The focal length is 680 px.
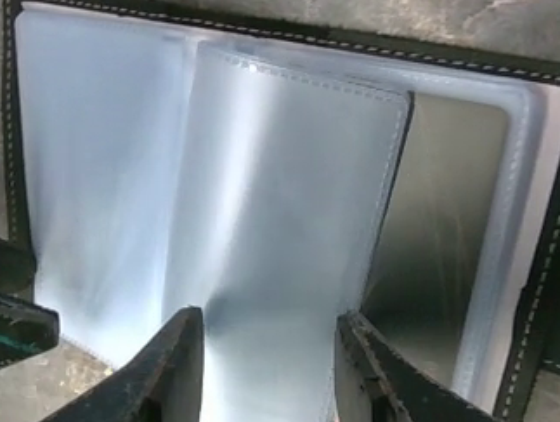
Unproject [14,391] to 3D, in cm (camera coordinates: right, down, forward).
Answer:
(-9.3, 6.3, 23.5)

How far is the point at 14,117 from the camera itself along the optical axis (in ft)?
0.648

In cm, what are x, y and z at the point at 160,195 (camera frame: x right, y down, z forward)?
(-3.1, -0.4, 17.4)

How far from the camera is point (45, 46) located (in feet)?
0.590

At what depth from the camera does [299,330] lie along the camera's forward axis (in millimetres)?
161

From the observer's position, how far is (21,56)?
185mm

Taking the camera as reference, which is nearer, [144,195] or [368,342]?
[368,342]

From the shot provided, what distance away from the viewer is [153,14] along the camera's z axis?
6.62 inches

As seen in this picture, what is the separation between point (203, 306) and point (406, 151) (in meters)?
0.065

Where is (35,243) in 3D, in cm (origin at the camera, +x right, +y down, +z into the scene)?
(-7.3, 1.0, 20.3)

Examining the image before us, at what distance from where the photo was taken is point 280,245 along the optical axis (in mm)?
157

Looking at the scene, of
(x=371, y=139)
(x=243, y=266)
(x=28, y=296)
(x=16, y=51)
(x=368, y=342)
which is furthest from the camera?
(x=28, y=296)

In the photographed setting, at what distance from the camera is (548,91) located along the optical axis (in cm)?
12.8

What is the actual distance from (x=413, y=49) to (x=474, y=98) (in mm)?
19

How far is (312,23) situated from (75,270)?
0.323 ft

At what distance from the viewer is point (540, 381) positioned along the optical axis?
0.146m

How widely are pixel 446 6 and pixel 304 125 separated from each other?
3.8 centimetres

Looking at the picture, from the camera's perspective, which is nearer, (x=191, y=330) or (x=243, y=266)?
(x=191, y=330)

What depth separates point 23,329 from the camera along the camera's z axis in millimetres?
181

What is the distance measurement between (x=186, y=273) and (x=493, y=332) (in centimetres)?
7.6

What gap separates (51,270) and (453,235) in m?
0.122

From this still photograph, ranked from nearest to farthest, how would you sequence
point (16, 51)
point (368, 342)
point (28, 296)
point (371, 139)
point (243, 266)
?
point (368, 342) < point (371, 139) < point (243, 266) < point (16, 51) < point (28, 296)

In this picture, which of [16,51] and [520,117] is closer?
[520,117]
